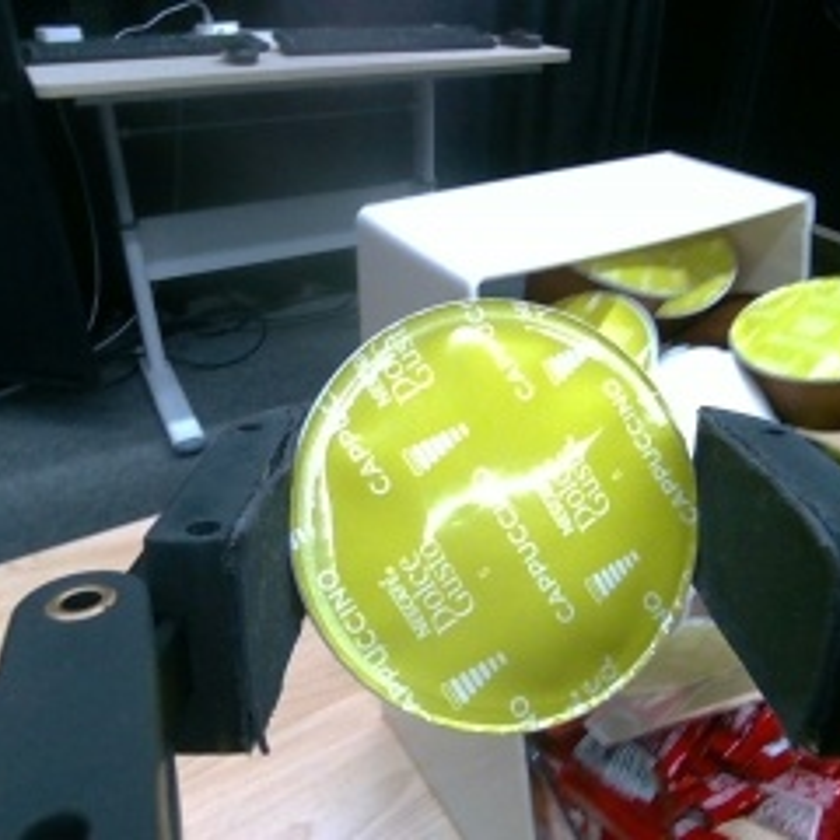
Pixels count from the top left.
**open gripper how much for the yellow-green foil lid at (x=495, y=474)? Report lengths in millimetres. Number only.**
48

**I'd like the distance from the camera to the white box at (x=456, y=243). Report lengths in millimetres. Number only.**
209

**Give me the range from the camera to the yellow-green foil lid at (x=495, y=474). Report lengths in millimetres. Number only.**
87

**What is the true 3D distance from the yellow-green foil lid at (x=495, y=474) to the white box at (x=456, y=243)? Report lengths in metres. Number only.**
0.134

